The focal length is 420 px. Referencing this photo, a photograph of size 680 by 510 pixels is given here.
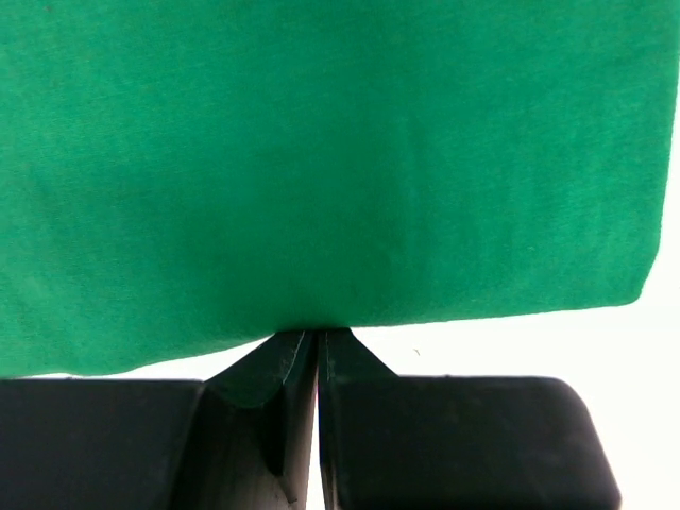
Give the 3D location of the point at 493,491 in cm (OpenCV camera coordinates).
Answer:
(1.1, 1.6, 2.9)

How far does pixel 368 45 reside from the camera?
0.290 feet

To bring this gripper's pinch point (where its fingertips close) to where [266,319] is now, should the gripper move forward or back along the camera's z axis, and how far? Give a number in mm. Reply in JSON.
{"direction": "back", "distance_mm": 30}

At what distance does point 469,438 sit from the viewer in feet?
0.10

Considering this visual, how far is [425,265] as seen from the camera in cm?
11.3

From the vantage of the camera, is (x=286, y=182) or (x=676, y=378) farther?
(x=676, y=378)

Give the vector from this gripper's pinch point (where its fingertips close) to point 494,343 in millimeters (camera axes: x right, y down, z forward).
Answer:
(66, 14, 9)

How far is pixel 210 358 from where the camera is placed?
6.22 inches

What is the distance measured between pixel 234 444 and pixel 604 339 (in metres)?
0.16

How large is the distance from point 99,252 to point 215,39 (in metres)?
0.06

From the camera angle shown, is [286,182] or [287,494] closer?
[287,494]

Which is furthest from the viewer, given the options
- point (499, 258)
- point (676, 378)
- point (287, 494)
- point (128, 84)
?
point (676, 378)

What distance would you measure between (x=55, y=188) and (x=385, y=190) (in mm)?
82

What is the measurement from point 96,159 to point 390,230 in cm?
7.5

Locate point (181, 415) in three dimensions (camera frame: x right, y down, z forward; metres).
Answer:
(-0.012, 0.012, 0.032)

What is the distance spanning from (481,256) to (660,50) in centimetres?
5.8

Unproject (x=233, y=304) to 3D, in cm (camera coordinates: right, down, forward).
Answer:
(-2.9, 1.2, 11.7)

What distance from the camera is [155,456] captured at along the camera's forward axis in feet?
0.10

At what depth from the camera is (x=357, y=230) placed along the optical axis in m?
0.11

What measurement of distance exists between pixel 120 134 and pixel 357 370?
0.252 feet

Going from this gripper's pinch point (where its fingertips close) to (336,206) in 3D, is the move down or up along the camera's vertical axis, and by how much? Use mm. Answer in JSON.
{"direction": "up", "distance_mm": 31}

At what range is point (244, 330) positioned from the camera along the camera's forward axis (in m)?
0.12

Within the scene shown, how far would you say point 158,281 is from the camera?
0.11m

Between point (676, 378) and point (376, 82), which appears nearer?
point (376, 82)

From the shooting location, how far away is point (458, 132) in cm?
9.8

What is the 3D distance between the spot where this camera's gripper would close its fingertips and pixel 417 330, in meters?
0.04

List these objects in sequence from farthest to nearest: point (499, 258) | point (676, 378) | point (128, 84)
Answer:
point (676, 378)
point (499, 258)
point (128, 84)
